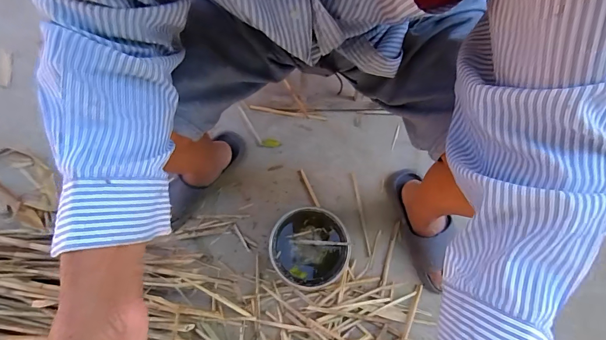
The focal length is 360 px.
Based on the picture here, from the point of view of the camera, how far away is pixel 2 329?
0.644m

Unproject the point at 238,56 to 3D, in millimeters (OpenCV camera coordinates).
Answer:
(-84, -147, 464)

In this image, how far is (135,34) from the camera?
0.991ft

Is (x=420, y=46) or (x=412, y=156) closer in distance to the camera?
(x=420, y=46)

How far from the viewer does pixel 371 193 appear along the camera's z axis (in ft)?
2.731

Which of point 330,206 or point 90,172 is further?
point 330,206

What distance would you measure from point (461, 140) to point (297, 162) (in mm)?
524

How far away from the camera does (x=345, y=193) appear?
0.832 m

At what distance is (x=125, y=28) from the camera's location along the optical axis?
0.967 ft

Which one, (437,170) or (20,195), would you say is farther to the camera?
(20,195)

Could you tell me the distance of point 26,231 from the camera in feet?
2.591

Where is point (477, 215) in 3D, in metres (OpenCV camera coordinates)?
(0.163, 0.042, 0.335)

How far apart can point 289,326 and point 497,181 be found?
579 millimetres

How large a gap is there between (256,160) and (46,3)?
0.577 m

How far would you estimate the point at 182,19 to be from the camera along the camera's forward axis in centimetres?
32.5

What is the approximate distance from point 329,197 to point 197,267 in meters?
0.323

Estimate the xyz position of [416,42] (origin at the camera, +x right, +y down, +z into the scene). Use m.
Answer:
(0.142, -0.159, 0.448)

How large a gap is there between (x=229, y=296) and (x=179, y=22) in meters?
0.601

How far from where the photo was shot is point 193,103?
1.349 feet

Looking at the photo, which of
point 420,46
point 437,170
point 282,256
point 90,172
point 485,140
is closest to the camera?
point 90,172

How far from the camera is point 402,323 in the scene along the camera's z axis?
0.765 meters

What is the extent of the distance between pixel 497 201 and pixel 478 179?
0.092 feet

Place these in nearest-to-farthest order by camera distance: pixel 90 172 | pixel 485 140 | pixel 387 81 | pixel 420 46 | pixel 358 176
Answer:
pixel 90 172
pixel 485 140
pixel 420 46
pixel 387 81
pixel 358 176
